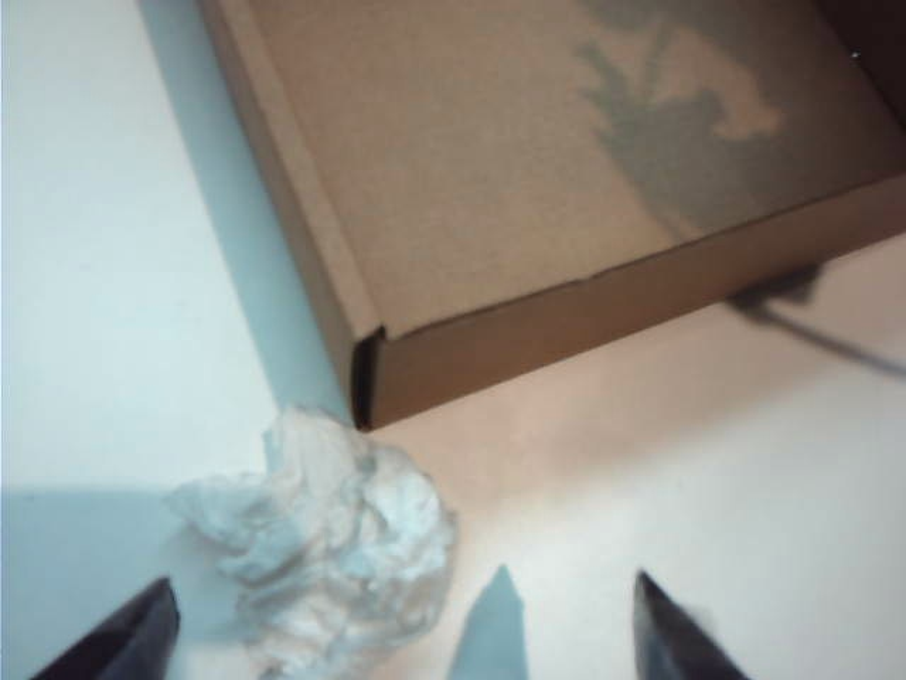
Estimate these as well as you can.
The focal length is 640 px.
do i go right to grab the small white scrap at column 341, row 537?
no

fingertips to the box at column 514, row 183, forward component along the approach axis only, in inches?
4.5 inches

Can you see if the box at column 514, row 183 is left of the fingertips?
no

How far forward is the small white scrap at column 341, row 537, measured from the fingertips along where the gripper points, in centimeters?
2.4 centimeters

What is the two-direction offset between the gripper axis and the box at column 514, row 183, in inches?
0.9 inches right, 1.2 inches up

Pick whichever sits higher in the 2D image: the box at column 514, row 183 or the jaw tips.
the box at column 514, row 183

